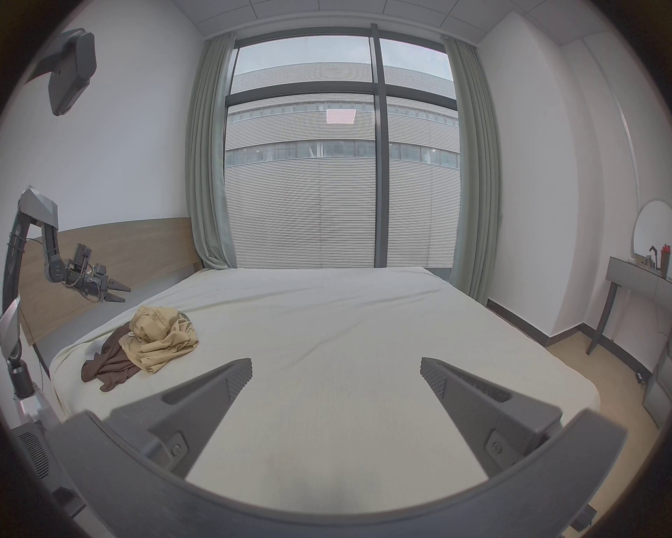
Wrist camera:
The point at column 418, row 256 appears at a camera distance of 150.5 cm.
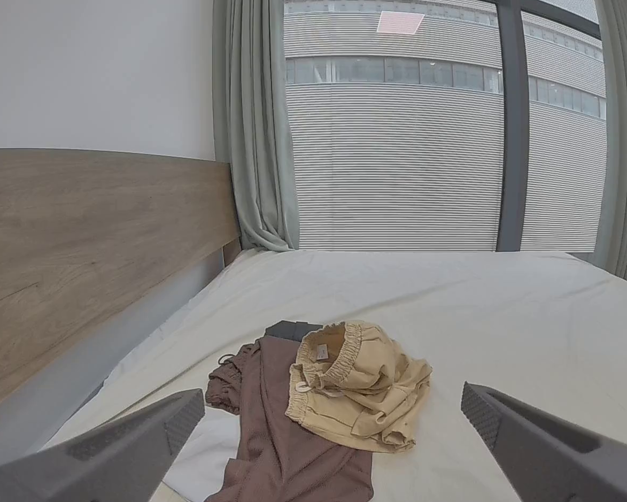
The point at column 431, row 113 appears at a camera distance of 137.0 cm.
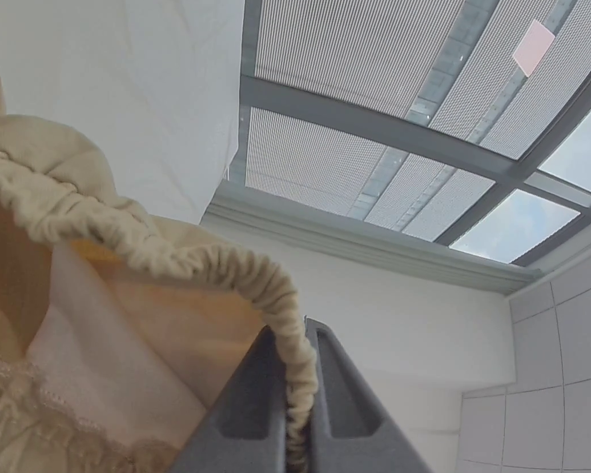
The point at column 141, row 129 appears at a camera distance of 59.1 cm.
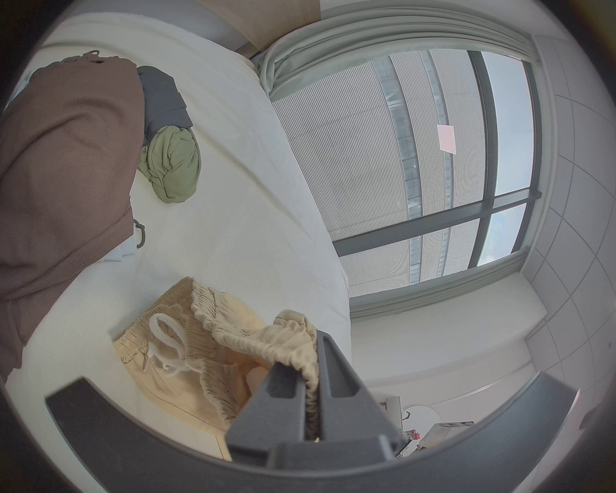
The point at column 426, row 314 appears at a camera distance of 167.2 cm.
